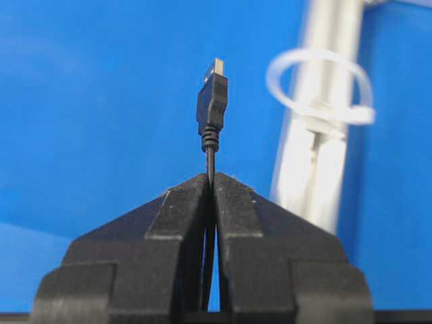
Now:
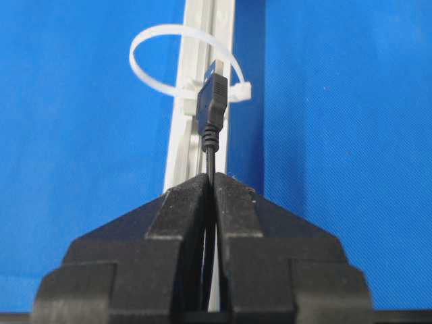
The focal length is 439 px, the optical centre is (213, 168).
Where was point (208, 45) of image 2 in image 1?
[324, 68]
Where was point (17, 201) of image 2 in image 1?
[141, 190]
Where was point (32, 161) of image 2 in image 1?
[155, 155]
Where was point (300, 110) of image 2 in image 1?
[403, 137]
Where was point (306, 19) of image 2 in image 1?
[412, 52]
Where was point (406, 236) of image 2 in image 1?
out of view
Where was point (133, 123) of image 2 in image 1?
[247, 132]
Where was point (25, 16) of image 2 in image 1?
[152, 22]
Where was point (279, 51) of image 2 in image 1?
[385, 79]
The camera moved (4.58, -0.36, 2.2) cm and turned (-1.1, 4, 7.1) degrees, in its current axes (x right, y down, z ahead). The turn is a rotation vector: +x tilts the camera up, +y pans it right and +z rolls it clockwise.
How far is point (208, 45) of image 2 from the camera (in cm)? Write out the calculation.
Same point in image 1: (324, 68)
Lens distortion: small
Corrected for the turn = (324, 68) rotated by (1.1, -4, -7.1) degrees = (279, 50)
Disparity in x = 279 − 208 = 71 px
Pixels from centre = 279 − 213 = 66 px
Depth = (focal length × move right − pixels from centre × move ahead) / disparity = (439 × 4.58 − 66 × 2.2) / 71 = (2010.62 − 145.2) / 71 = 1865.42 / 71 = 26.3 cm
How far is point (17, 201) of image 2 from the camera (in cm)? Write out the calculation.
Same point in image 1: (141, 190)
Lens distortion: small
Corrected for the turn = (141, 190) rotated by (1.1, -4, -7.1) degrees = (112, 193)
Disparity in x = 112 − 17 = 95 px
Pixels from centre = 112 − 213 = -101 px
Depth = (focal length × move right − pixels from centre × move ahead) / disparity = (439 × 4.58 − (-101) × 2.2) / 95 = (2010.62 − (-222.2)) / 95 = 2232.82 / 95 = 23.5 cm
